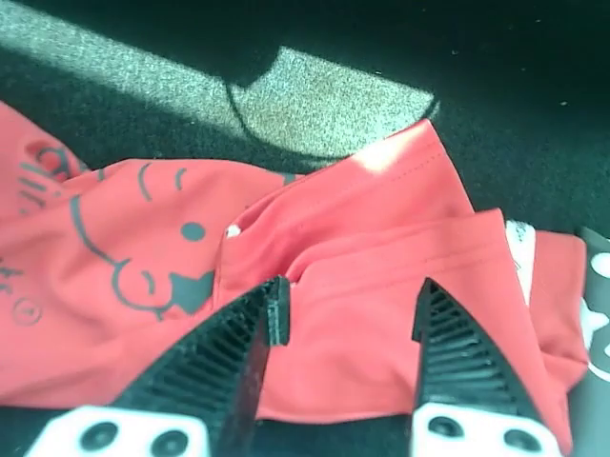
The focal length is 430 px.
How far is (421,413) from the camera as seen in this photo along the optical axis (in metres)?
0.08

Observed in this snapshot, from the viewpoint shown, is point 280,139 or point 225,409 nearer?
point 225,409

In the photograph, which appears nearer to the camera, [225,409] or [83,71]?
[225,409]

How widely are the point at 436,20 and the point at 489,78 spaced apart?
0.121 ft

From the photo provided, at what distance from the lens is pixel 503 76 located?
202 mm

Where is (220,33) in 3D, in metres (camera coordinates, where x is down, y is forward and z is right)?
(-0.089, 0.196, -0.043)

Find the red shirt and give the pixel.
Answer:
[372,287]

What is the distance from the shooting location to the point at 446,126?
0.20m

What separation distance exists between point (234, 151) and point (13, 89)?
3.97 inches

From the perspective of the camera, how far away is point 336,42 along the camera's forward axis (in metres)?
0.20

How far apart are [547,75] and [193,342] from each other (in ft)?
0.65

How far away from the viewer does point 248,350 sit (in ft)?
0.33

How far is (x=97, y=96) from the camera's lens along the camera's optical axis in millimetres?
192

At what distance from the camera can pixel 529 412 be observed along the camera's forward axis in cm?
8.2

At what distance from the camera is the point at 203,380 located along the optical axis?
0.294 feet

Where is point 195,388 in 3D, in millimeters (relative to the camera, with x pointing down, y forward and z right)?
(33, 88, -24)

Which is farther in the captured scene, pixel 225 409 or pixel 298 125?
pixel 298 125

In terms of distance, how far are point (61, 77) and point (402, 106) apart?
0.15 m
